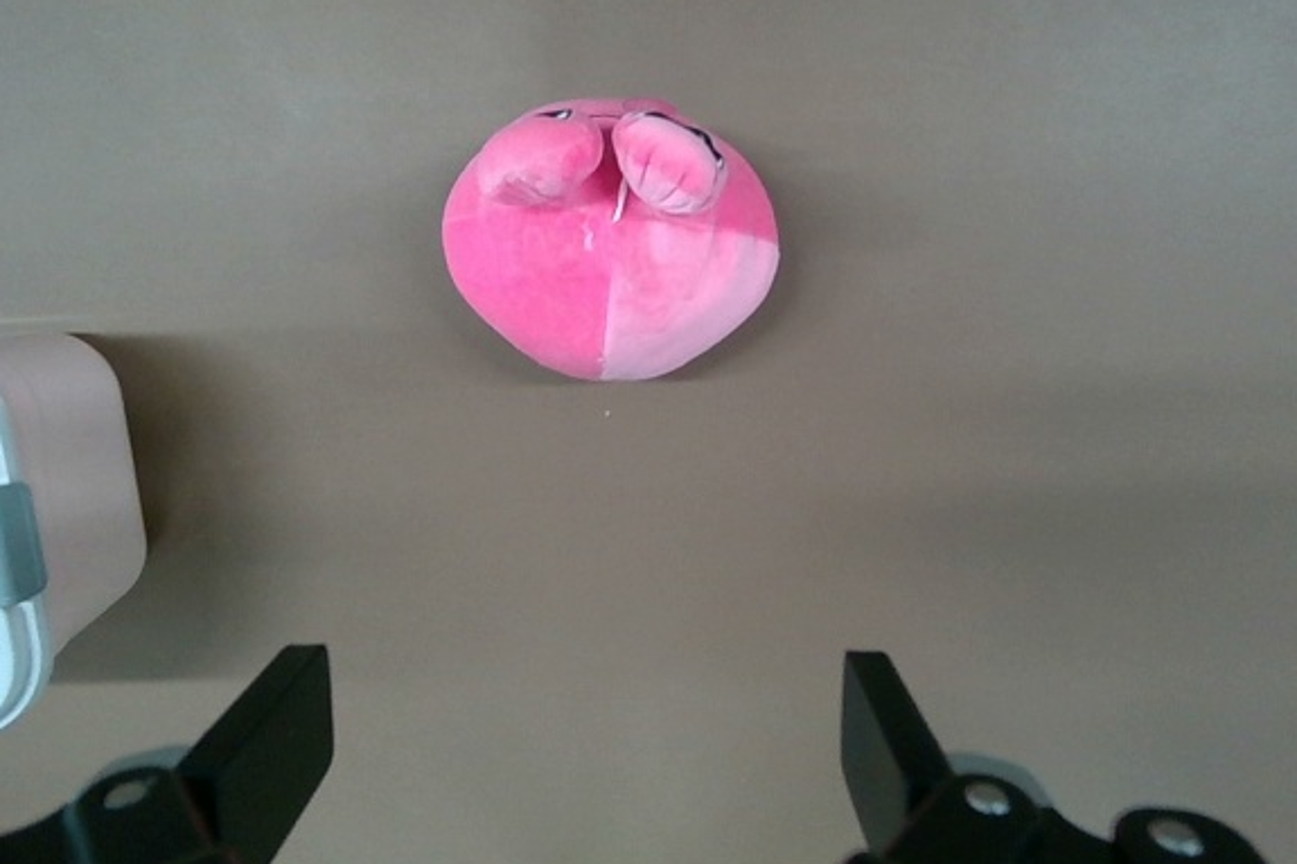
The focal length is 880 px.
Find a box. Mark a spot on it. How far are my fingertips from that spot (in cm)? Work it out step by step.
Where the fingertips would meet: pixel (595, 673), depth: about 16.4 cm
Box: pixel (32, 508), depth: about 47.0 cm
Ahead = object depth - fingertip depth = 47.0 - 16.4 = 30.6 cm
Right of the fingertips: about -32.6 cm
Down from the fingertips: about 2.4 cm
Distance = sqrt(ahead^2 + right^2 + down^2) = sqrt(30.6^2 + (-32.6)^2 + 2.4^2) = 44.8 cm
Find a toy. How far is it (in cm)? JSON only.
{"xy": [610, 233], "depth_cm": 42.2}
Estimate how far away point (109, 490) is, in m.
0.567
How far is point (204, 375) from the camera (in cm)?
59.6
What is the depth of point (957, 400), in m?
0.569
